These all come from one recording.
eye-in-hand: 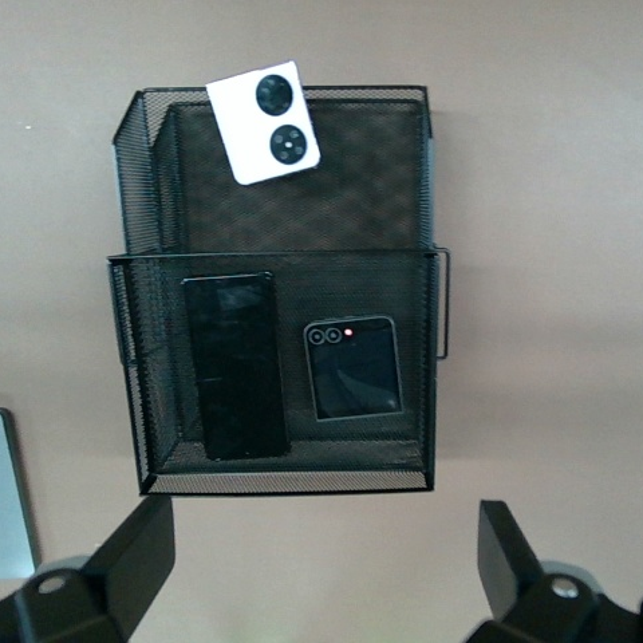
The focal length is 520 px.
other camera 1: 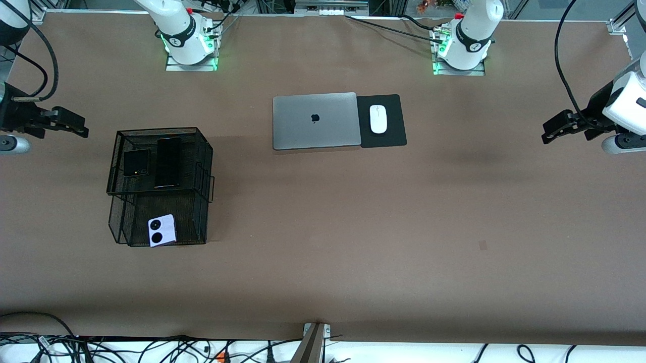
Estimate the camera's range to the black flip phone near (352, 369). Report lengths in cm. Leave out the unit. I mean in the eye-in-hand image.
41.5
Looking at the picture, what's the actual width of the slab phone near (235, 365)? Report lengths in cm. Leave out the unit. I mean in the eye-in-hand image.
6.7
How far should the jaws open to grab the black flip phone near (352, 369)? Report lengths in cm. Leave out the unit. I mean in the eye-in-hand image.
6.7
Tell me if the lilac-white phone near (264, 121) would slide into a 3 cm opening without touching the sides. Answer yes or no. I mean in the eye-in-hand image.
No.
